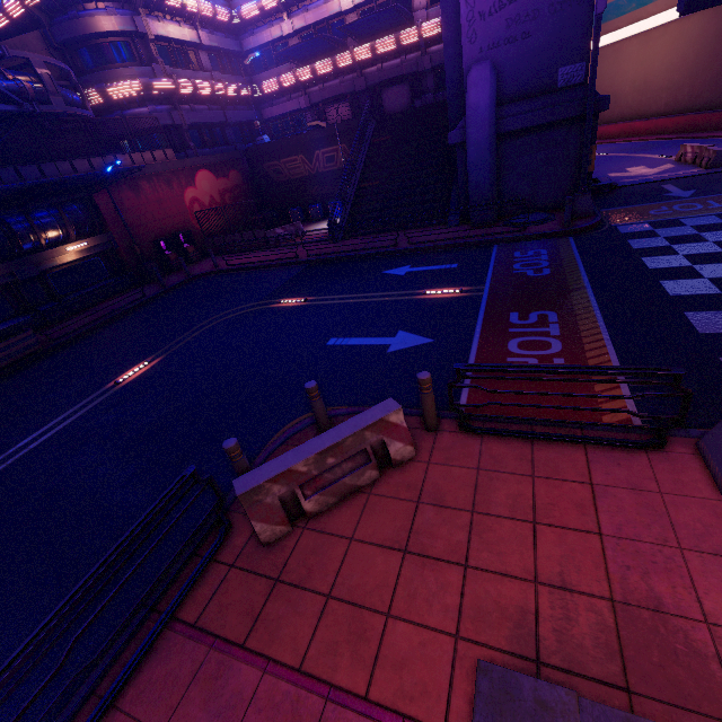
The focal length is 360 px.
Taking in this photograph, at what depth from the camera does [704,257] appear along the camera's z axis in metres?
9.66

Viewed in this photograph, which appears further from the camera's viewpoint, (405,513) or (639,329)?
(639,329)

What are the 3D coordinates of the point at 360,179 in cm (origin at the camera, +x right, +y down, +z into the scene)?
(-4, -1126, 2245)

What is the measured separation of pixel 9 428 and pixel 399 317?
10905 mm

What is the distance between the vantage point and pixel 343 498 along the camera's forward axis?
5.11 meters

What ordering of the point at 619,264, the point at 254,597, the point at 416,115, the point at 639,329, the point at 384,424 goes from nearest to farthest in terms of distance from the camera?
the point at 254,597, the point at 384,424, the point at 639,329, the point at 619,264, the point at 416,115

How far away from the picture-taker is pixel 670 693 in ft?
9.42

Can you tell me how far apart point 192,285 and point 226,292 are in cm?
388

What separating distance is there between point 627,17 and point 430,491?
149ft

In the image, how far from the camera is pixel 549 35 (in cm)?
1384

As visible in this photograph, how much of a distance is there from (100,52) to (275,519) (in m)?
29.9

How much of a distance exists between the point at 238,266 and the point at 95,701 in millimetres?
18984

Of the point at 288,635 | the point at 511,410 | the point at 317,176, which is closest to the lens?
the point at 288,635

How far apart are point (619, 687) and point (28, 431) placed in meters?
12.3

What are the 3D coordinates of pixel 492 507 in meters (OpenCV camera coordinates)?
(1.66, 1.84, 4.56)

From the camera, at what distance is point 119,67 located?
855 inches

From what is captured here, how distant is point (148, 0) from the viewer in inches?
862

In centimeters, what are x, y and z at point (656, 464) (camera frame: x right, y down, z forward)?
(375, 131, 459)

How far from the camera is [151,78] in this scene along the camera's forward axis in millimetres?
22094

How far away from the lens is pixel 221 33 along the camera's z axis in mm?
27766

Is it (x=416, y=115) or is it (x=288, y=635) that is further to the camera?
(x=416, y=115)

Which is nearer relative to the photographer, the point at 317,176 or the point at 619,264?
the point at 619,264

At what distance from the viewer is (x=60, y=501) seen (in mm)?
6648
